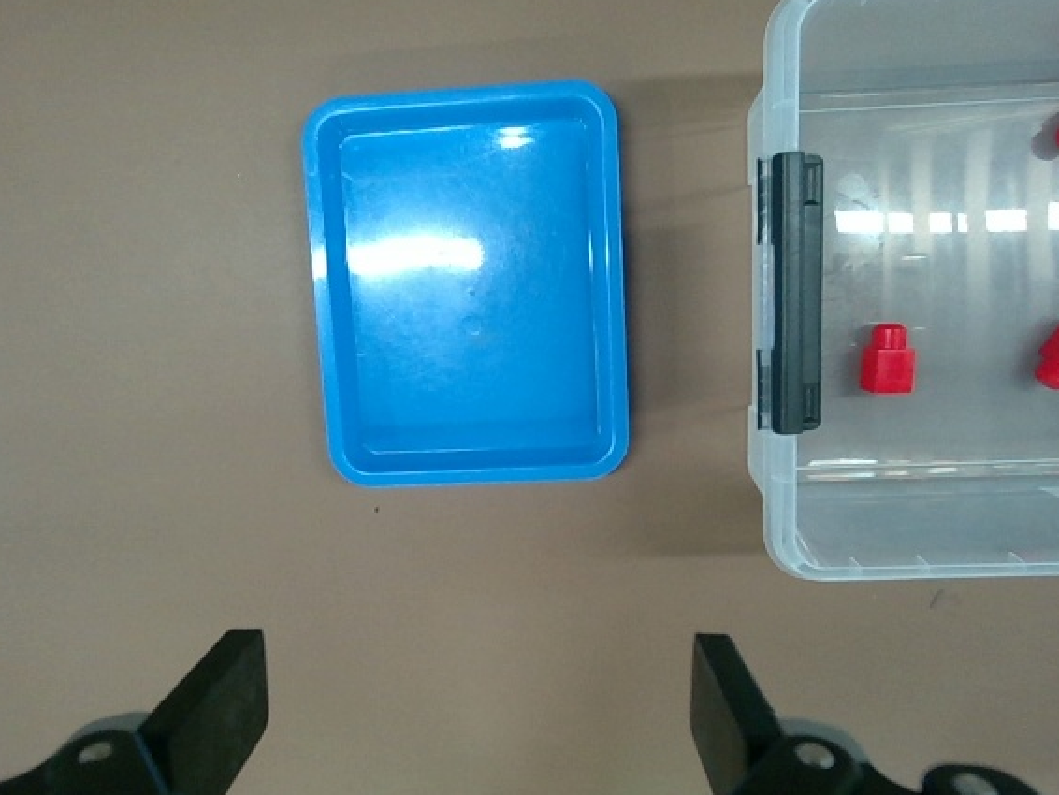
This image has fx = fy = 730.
Would turning the camera right reduce the error in centring the red block at (889,361)?
Answer:
Yes.
If the camera had to face away from the box at (923,202), which way would it rotate, left or right?
Answer:
Left.
